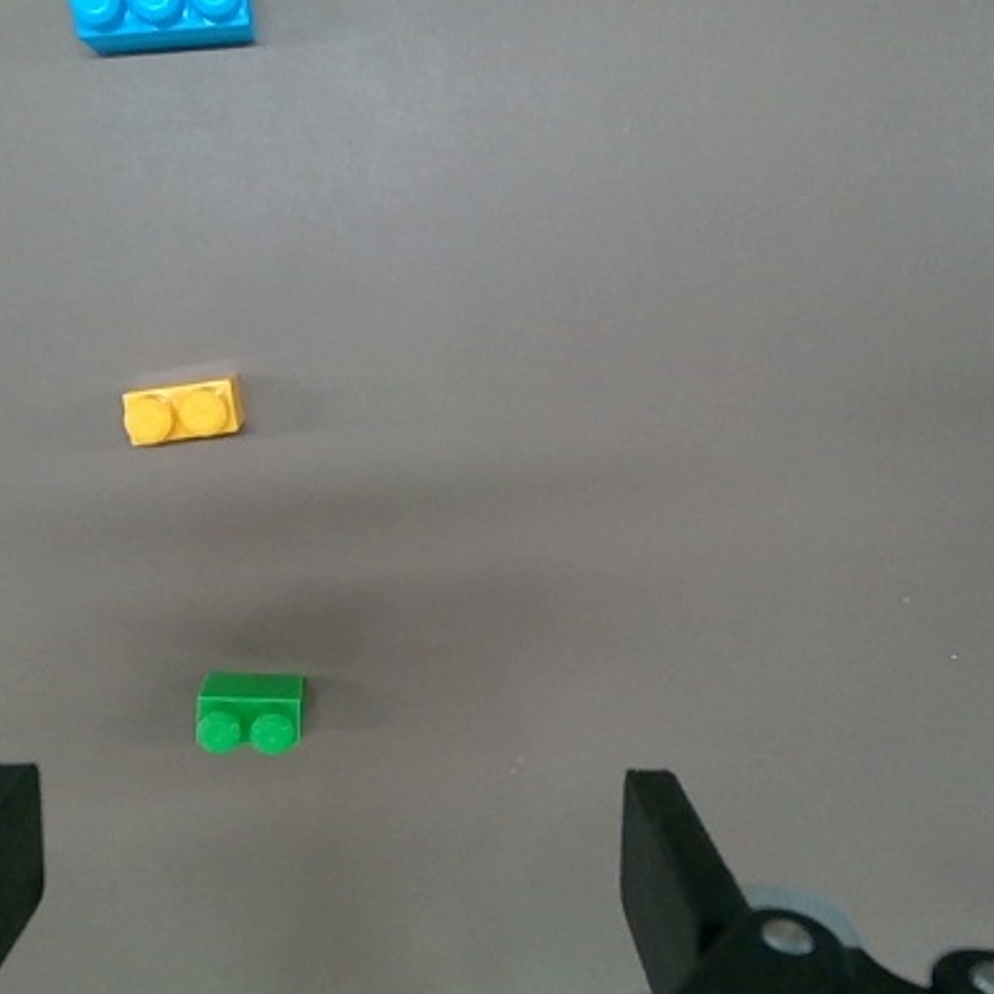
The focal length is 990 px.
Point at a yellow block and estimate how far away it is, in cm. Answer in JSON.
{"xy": [202, 408], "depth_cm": 56.1}
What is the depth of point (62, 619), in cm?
62.2
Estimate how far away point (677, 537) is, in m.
0.637
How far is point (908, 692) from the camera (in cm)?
66.3
